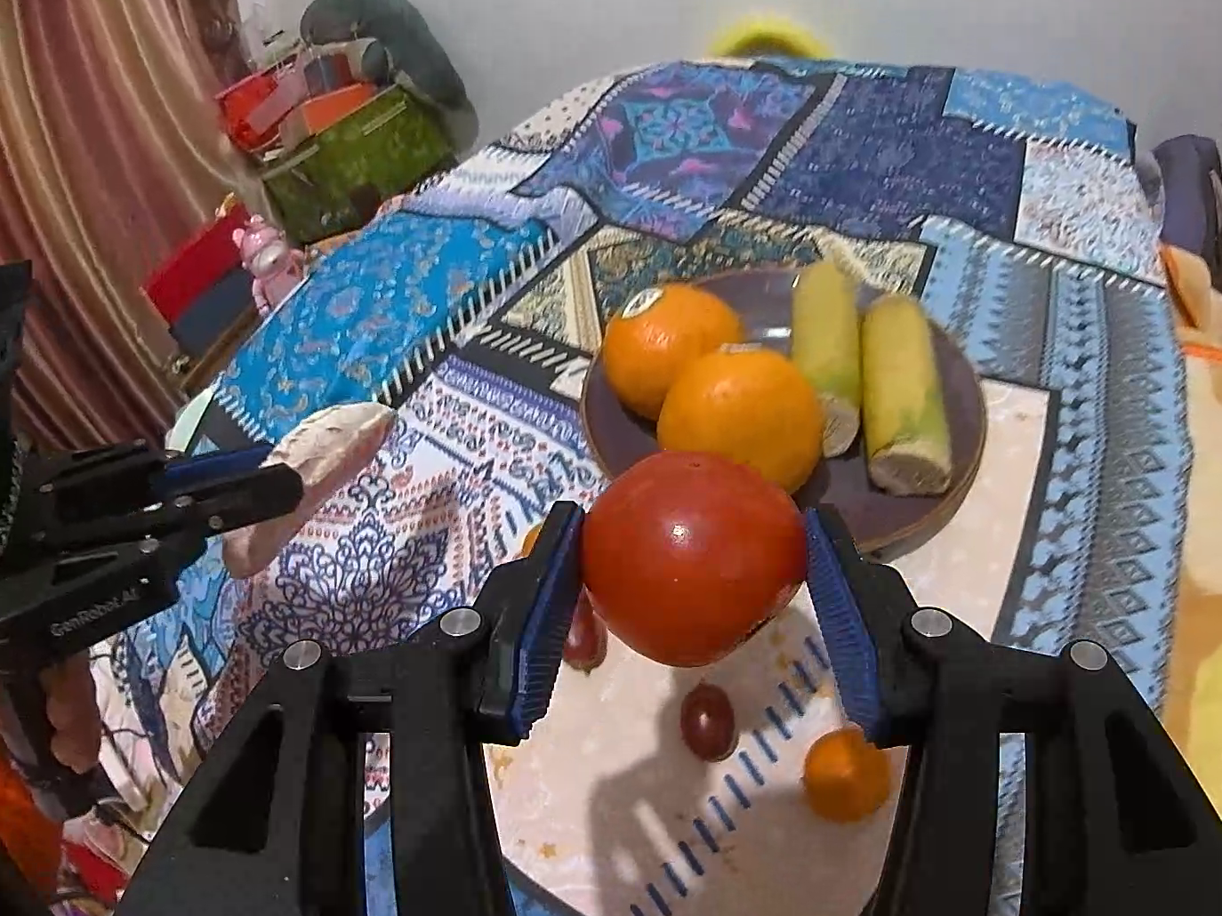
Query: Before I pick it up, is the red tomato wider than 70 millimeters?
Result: No
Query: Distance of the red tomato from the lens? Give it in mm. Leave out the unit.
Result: 98
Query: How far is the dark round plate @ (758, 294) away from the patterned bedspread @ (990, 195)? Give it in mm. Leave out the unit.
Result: 215
